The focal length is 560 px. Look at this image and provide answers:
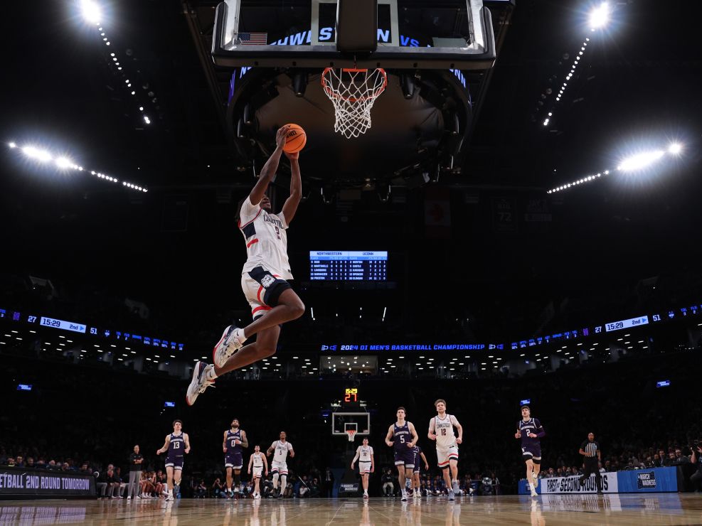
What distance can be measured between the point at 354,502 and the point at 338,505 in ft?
8.78

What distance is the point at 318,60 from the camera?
6.04 m

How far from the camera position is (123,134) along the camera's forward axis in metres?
15.9

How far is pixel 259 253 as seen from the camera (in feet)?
17.9

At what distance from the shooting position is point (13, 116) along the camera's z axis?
51.0 ft

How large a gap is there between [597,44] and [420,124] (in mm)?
5102

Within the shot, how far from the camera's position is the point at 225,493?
24.5 m

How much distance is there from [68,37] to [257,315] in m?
10.5

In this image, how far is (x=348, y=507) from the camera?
26.6 ft

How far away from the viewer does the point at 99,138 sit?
16.2 meters

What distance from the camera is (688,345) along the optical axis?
27.5m

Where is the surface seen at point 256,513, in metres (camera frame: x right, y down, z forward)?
(-1.04, 2.76, 6.20)

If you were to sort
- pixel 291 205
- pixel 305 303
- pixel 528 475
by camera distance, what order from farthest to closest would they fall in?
pixel 305 303 > pixel 528 475 > pixel 291 205

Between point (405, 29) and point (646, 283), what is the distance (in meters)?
25.8

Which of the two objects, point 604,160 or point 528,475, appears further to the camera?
point 604,160

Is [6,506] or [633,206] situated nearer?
[6,506]

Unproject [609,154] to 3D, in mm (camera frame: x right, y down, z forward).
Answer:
(7911, -3324, 17406)

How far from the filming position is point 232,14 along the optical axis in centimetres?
622

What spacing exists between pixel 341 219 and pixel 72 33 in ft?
45.9

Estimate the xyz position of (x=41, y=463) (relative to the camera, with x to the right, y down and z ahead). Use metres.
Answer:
(-10.60, 6.89, 19.19)

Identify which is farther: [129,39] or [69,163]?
[69,163]

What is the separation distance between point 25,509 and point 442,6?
943 cm

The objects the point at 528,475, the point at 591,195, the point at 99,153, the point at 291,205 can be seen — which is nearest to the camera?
the point at 291,205
